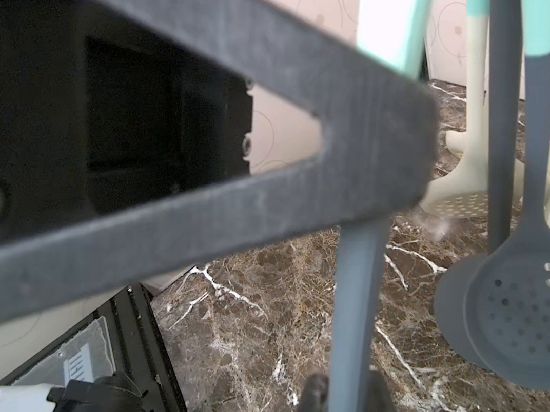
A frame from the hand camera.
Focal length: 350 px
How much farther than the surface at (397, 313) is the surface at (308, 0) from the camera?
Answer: 201 mm
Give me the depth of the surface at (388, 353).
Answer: 382 mm
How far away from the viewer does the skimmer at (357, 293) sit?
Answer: 62 mm
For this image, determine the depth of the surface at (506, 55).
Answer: 181 mm
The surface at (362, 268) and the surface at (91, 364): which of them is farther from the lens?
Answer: the surface at (91, 364)
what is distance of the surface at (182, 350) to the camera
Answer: 524 mm
